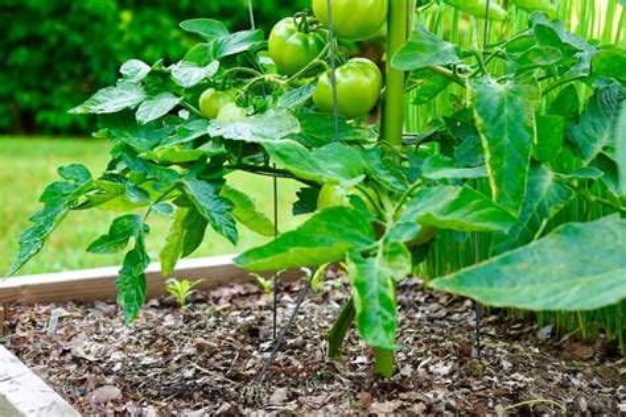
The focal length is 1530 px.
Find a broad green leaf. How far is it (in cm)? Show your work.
Location: (312, 242)
Opposite edges: (238, 265), (369, 223)
Size in the image = √((369 − 238)² + (265 − 223)²) = 138 px
True size ≈ 12.0 cm
Distance from the camera = focal length × true size / size in the image = 1530 × 12.0 / 138 = 133.0 cm
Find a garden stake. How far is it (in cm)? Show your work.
Location: (285, 329)
Opposite edges: (258, 382), (316, 268)
Size in the image = √((316 − 258)² + (382 − 268)²) = 128 px
True size ≈ 14.3 cm
Distance from the camera = focal length × true size / size in the image = 1530 × 14.3 / 128 = 170.9 cm
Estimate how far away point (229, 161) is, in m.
1.658
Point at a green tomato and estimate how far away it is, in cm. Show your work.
Location: (350, 89)
Opposite edges: (316, 104), (382, 75)
Size in the image = √((382 − 316)² + (104 − 75)²) = 72 px
True size ≈ 7.5 cm
Distance from the camera = focal length × true size / size in the image = 1530 × 7.5 / 72 = 159.4 cm
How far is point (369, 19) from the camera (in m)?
1.591
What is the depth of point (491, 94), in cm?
147.0
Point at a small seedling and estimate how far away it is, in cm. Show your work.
Location: (181, 289)
Opposite edges: (168, 292), (202, 280)
Size in the image = √((202 − 168)² + (292 − 280)²) = 36 px
True size ≈ 5.2 cm
Distance from the camera = focal length × true size / size in the image = 1530 × 5.2 / 36 = 221.0 cm
